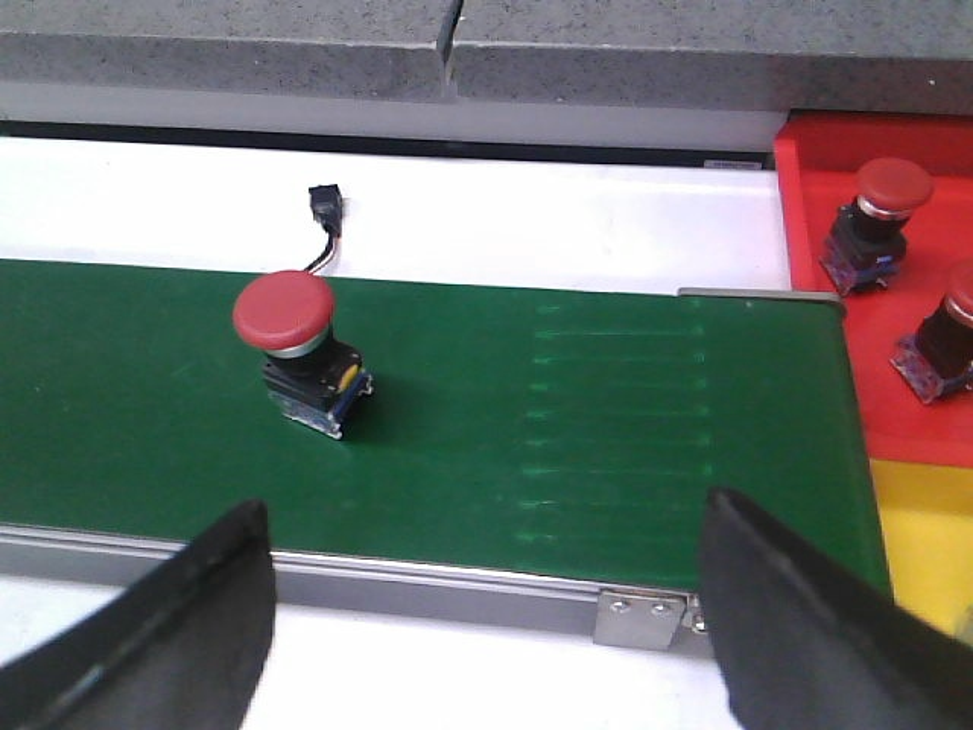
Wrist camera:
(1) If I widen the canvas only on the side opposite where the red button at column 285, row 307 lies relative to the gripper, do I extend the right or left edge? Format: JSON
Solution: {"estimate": "right"}
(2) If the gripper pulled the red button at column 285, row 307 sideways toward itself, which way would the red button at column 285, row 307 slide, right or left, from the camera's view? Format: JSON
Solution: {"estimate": "right"}
